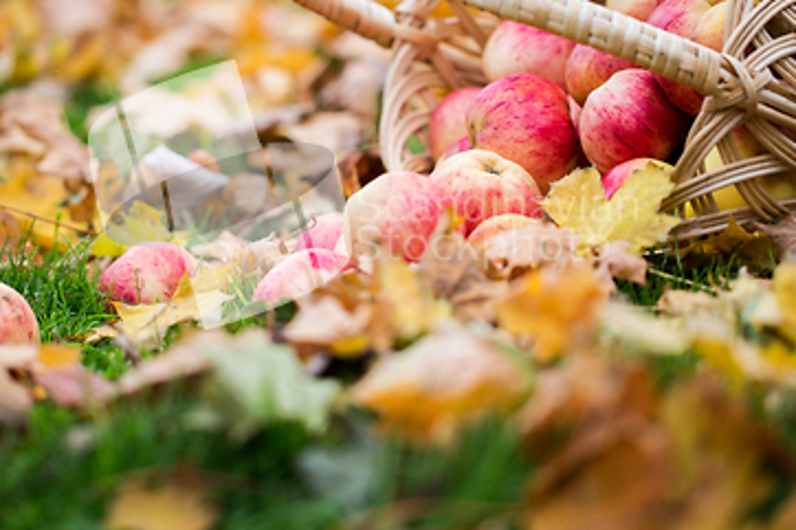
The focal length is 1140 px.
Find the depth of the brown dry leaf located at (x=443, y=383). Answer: 0.478 m.
